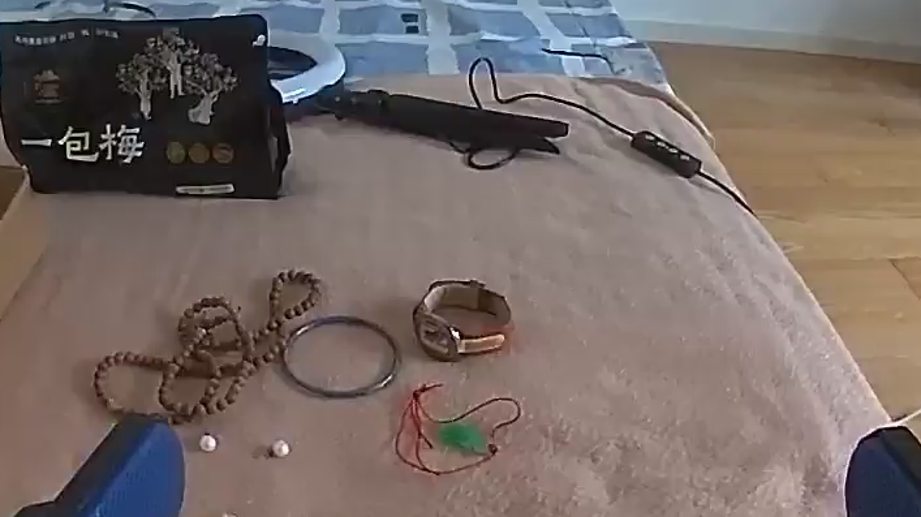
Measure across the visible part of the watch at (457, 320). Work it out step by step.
Physical size ~ 6.2 cm
Endpoints: (412, 320), (511, 320)
Size in the image = 511 - 412 = 99 px
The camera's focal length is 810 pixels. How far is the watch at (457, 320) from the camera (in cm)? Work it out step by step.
Depth = focal length * physical size / size in the image = 810 * 6.2 / 99 = 50.7 cm
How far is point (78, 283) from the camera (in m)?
0.493
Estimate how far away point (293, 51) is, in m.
0.856
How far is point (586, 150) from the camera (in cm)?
72.1
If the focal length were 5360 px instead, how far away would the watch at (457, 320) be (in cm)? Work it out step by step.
Depth = focal length * physical size / size in the image = 5360 * 6.2 / 99 = 335.7 cm
